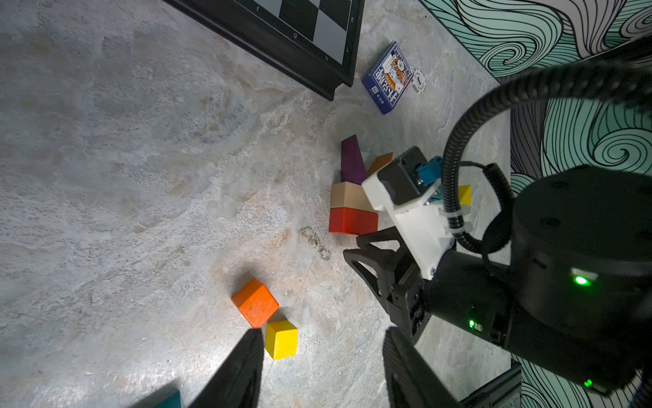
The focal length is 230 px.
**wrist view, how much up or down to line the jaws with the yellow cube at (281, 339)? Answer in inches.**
down 4.8

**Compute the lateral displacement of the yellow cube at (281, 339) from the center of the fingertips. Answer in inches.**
left 1.6

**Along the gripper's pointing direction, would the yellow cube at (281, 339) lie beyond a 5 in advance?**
No.

